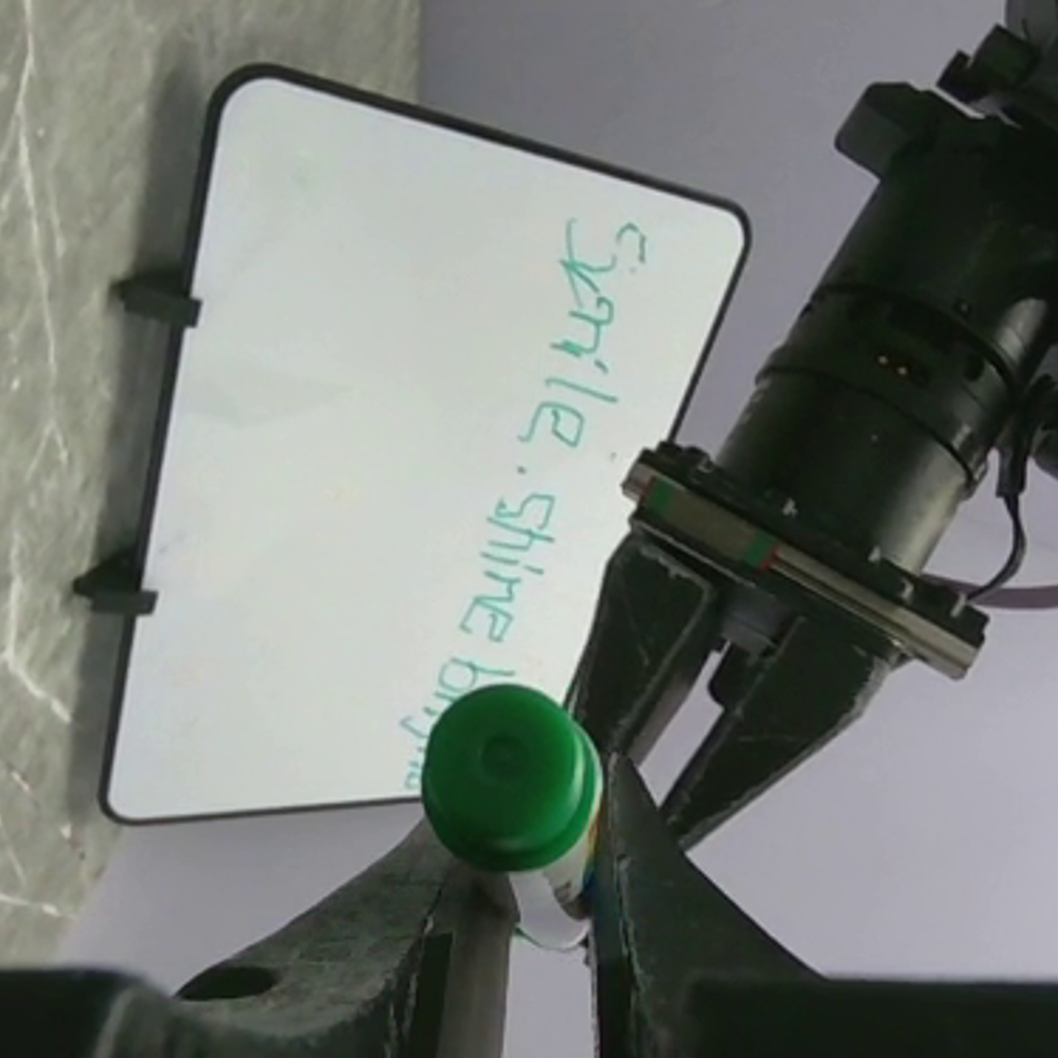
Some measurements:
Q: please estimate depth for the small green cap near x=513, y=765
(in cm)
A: 10.4 centimeters.
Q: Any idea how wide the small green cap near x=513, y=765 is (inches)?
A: 0.7 inches.
